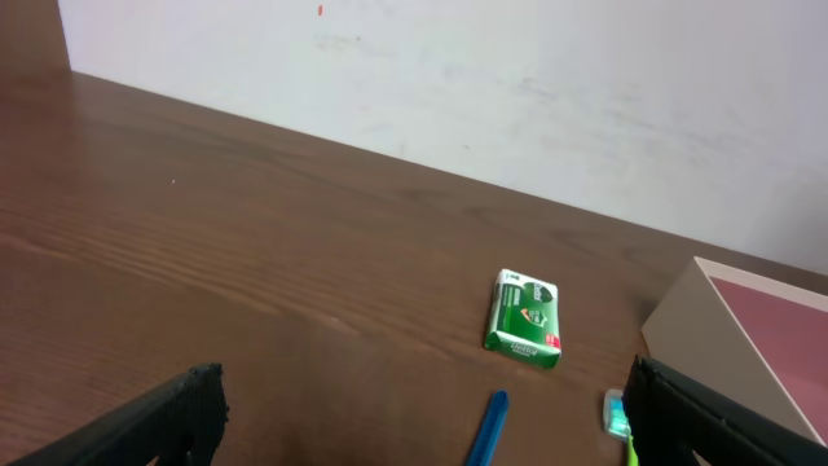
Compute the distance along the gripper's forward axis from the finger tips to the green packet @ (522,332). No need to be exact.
8 inches from the fingertips.
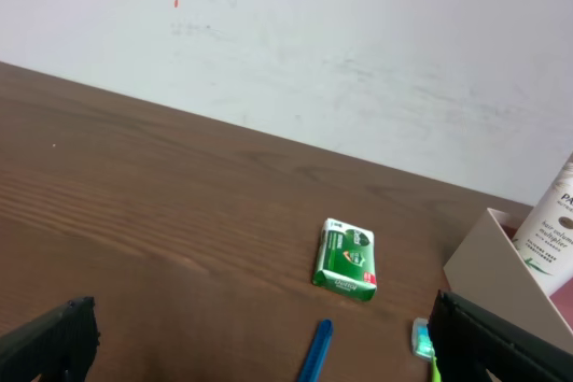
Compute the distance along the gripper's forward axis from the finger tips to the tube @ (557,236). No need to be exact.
7 inches from the fingertips.
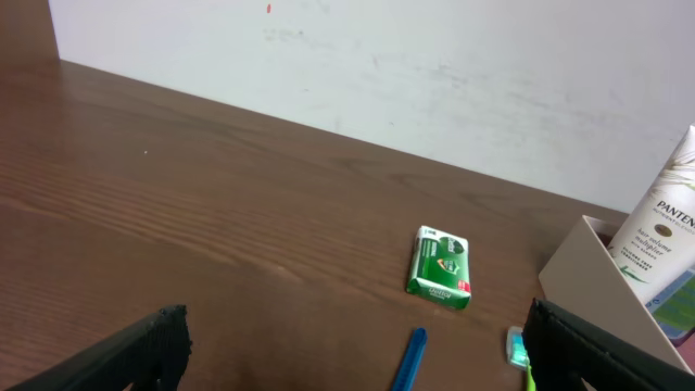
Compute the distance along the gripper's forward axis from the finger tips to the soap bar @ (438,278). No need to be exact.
8 inches from the fingertips.
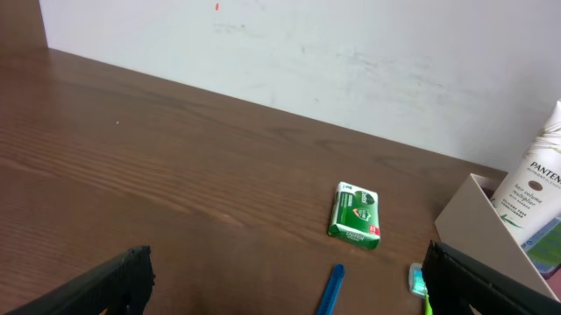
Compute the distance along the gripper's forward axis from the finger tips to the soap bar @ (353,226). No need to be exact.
7 inches from the fingertips.
